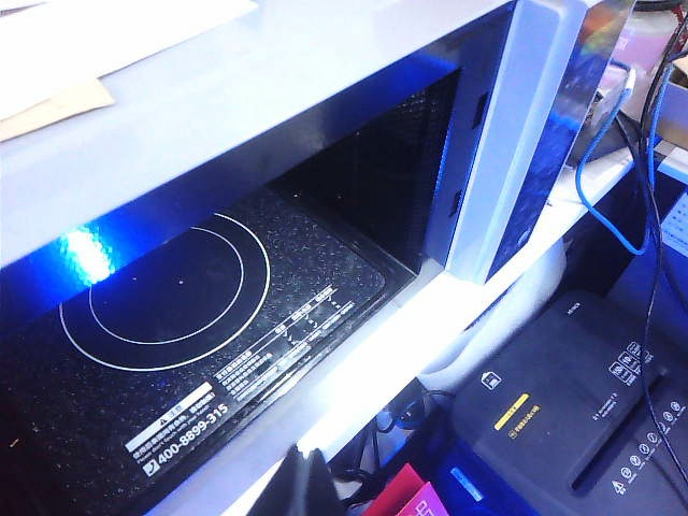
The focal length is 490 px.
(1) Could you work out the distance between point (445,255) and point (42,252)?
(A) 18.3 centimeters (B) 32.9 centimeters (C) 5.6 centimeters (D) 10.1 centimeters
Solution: (B)
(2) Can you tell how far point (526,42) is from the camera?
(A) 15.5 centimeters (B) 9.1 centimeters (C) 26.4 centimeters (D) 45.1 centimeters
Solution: (C)
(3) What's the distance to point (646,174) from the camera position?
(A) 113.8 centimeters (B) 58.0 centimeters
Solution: (B)
